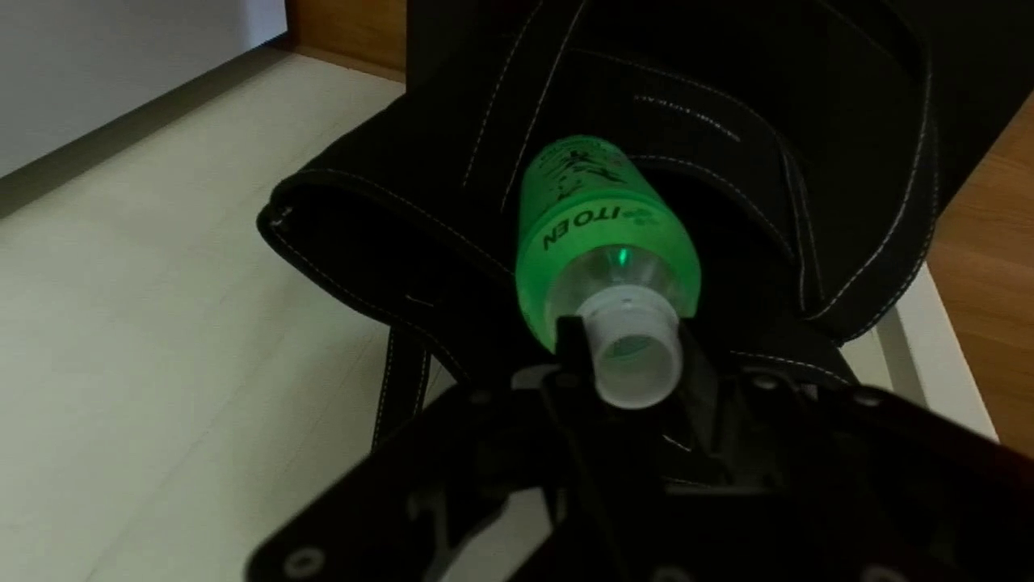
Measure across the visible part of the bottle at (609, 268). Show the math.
Physical size ≈ 6.3 cm
Edge pixels: (533, 332), (674, 215)
Apparent size = √((674 − 533)² + (332 − 215)²) = 183 px
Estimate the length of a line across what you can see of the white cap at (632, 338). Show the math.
Physical size ≈ 3.5 cm
Edge pixels: (619, 286), (650, 405)
Apparent size = √((650 − 619)² + (405 − 286)²) = 123 px
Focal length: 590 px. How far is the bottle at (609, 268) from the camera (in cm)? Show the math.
Distance from the camera = focal length × physical size / apparent size = 590 × 6.3 / 183 = 20.3 cm
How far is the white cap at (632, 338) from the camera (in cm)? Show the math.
Distance from the camera = focal length × physical size / apparent size = 590 × 3.5 / 123 = 16.8 cm
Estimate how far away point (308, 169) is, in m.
0.348
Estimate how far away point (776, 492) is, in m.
0.094
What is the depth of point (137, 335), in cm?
61.4
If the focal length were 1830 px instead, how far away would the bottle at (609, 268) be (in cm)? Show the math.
Distance from the camera = focal length × physical size / apparent size = 1830 × 6.3 / 183 = 63.0 cm
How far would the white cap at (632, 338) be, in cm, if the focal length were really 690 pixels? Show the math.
Distance from the camera = focal length × physical size / apparent size = 690 × 3.5 / 123 = 19.6 cm
